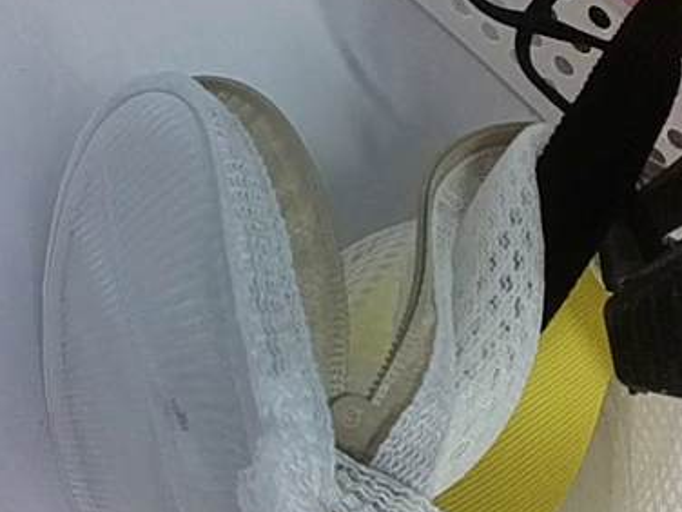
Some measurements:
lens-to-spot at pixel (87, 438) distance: 18.2 cm
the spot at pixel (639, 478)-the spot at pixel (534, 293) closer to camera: The spot at pixel (534, 293)
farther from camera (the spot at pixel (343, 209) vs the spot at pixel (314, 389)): The spot at pixel (343, 209)
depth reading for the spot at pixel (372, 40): 23.7 cm
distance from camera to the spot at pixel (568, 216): 10.8 cm
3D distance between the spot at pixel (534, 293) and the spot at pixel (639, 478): 12.0 cm
